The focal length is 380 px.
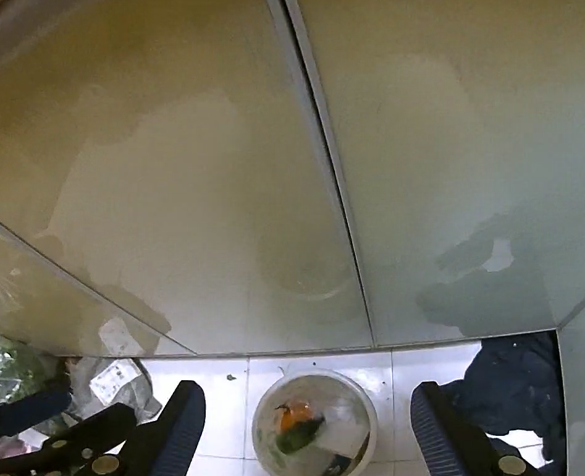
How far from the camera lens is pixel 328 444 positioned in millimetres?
515

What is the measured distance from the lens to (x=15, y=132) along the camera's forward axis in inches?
7.81

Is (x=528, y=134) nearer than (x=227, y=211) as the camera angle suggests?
Yes

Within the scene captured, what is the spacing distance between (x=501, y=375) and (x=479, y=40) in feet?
1.900

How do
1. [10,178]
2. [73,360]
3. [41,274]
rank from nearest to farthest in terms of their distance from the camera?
[10,178]
[41,274]
[73,360]

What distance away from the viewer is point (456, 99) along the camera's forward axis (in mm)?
186

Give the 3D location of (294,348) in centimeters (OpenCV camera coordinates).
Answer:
(0.4, 18.7, 62.6)

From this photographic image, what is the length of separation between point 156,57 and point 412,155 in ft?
0.524

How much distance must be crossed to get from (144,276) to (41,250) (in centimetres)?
12.1

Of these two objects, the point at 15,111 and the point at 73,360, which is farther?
the point at 73,360

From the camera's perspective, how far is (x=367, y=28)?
15.5 centimetres

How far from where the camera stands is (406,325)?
1.676ft

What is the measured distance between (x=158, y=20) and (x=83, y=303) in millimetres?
433

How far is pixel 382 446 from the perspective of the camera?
0.558 m

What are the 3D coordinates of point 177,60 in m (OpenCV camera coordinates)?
(-0.058, -0.091, 0.171)

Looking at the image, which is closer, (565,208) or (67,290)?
(565,208)

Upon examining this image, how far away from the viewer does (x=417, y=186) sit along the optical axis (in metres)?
0.254

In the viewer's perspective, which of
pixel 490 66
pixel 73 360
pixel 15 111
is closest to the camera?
pixel 490 66

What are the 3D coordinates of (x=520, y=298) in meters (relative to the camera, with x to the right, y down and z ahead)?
(0.290, 0.069, 0.416)

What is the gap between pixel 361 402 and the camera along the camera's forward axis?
47.7cm

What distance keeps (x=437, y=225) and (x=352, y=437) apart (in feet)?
1.231

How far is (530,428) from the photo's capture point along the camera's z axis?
492 millimetres

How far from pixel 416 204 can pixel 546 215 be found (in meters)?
0.120
